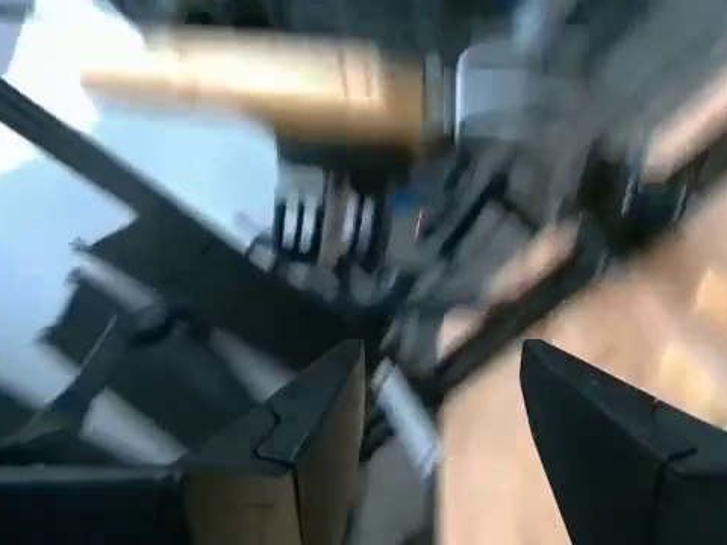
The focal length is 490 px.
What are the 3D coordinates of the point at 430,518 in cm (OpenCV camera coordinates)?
(8.2, 29.6, 58.4)

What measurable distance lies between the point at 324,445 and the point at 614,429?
0.041 metres

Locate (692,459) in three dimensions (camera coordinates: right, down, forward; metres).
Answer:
(0.039, 0.022, 0.054)

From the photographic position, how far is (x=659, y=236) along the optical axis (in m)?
0.534

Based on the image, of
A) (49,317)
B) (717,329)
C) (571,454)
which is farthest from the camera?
(49,317)

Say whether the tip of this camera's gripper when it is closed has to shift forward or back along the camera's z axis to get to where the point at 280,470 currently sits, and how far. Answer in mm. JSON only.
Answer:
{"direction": "back", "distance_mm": 51}

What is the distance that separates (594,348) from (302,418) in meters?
0.525

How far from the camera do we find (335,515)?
0.079 meters

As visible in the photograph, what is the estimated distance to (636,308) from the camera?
500 millimetres

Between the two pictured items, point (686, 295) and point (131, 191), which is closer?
point (686, 295)

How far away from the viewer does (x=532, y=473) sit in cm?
49.1

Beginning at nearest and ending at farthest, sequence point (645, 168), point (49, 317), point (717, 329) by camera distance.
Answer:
1. point (717, 329)
2. point (645, 168)
3. point (49, 317)

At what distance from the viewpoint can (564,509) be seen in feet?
0.272

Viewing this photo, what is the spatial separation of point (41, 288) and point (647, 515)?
10.443 ft

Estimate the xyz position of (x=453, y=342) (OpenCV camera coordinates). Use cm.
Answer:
(14.3, 11.0, 76.3)

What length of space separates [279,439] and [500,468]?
535 millimetres

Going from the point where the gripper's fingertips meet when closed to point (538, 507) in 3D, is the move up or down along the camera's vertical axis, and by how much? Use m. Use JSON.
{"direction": "down", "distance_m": 0.209}

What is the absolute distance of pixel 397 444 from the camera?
2.491ft

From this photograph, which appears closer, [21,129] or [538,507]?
[538,507]

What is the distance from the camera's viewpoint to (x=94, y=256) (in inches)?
106.56

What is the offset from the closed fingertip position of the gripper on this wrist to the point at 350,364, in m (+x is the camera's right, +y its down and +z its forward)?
(-0.022, -0.002, -0.018)

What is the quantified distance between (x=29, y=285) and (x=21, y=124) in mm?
2548

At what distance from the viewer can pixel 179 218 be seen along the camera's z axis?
616mm

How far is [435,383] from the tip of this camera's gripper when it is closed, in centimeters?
63.2

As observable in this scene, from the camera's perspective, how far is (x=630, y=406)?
0.069 meters

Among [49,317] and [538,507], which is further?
[49,317]

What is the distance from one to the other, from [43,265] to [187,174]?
3.269 feet
